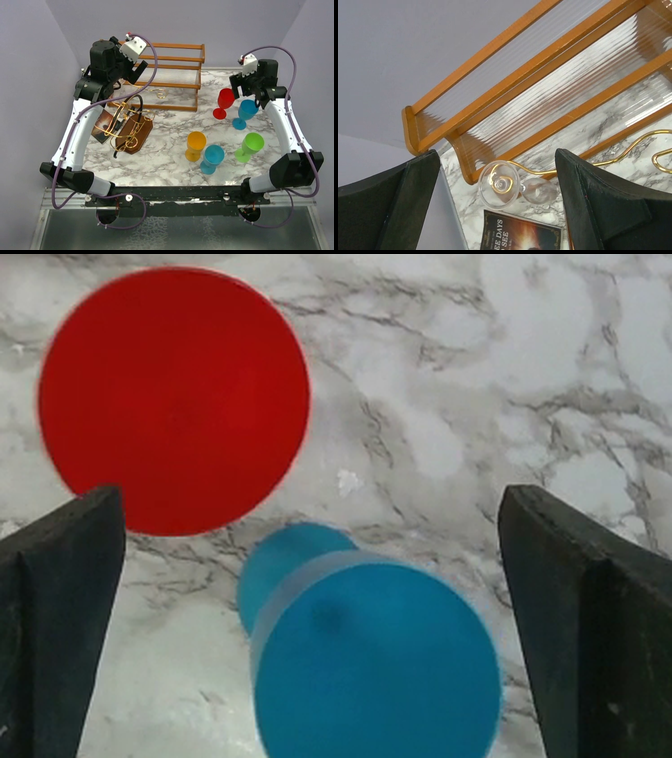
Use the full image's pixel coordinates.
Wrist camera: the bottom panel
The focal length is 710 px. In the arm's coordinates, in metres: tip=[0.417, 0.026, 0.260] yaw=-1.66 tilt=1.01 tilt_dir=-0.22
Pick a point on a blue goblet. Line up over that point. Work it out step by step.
Blue goblet: pixel (374, 713)
Going straight down, the gripper lands at: (270, 496)
Error right in the image ≈ 0.041 m
Error up in the image ≈ -0.077 m
Image right, in the arm's axes = (cos(yaw), sin(yaw)) = (cos(-1.66), sin(-1.66)) = (-0.089, -0.996)
Image up, in the arm's axes = (-sin(yaw), cos(yaw)) = (0.996, -0.089)
Move = error right × image right + error up × image up = 0.041 × (-0.089, -0.996) + (-0.077) × (0.996, -0.089) = (-0.080, -0.034) m
New position = tip + move = (0.417, 0.026) + (-0.080, -0.034) = (0.337, -0.008) m
Length of the move = √((-0.080)² + (-0.034)²) = 0.087 m
Lined up before the move (within 0.02 m)? 0.087 ≥ 0.02, so no
